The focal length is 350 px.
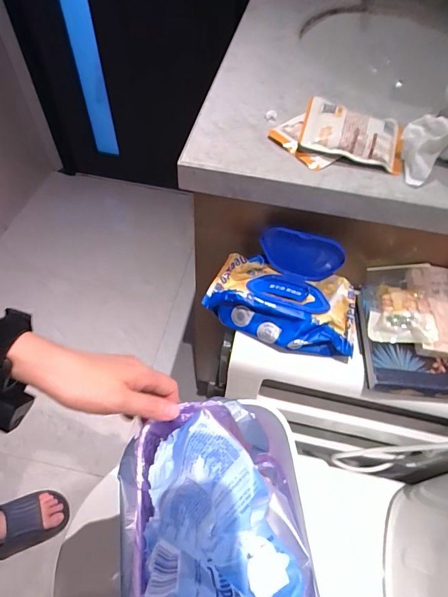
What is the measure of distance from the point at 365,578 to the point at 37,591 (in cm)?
75.9

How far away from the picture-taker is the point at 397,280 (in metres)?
0.49

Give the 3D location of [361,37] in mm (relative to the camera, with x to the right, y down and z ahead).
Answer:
(311, -589, 793)

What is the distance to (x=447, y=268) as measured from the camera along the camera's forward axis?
18.95 inches

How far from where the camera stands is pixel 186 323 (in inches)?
50.23

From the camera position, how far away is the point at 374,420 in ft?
1.82

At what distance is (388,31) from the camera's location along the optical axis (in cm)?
79.4

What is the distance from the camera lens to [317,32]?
77.2 cm

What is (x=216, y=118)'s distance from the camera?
46.5 centimetres

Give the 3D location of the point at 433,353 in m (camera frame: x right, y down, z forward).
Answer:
(0.254, 0.067, 0.426)

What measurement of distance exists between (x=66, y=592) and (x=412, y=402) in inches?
21.05

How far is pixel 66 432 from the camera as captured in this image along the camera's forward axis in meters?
1.01

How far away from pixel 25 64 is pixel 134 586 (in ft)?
5.56

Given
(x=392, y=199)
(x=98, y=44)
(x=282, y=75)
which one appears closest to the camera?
(x=392, y=199)

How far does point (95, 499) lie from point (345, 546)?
42.8cm

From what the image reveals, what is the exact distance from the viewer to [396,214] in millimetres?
408

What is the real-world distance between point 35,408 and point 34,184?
1110 mm

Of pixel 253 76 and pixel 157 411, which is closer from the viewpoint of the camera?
pixel 157 411

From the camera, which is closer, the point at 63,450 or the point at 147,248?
the point at 63,450

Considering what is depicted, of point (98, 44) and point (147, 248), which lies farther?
point (147, 248)

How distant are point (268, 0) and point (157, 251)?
90.9 cm

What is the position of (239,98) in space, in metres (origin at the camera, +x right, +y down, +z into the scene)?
(0.022, -0.285, 0.501)

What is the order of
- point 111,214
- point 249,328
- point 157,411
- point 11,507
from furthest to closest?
point 111,214 → point 11,507 → point 249,328 → point 157,411
